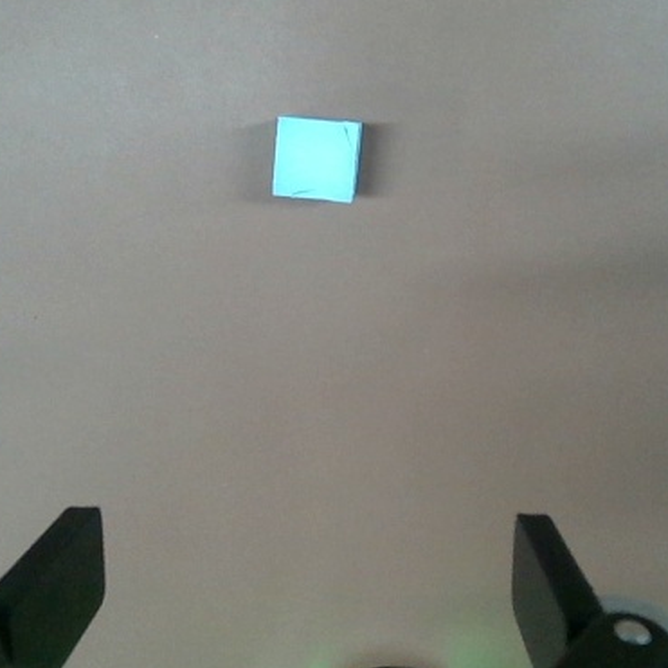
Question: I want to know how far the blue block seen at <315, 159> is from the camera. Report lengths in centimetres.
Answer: ~52.7 cm

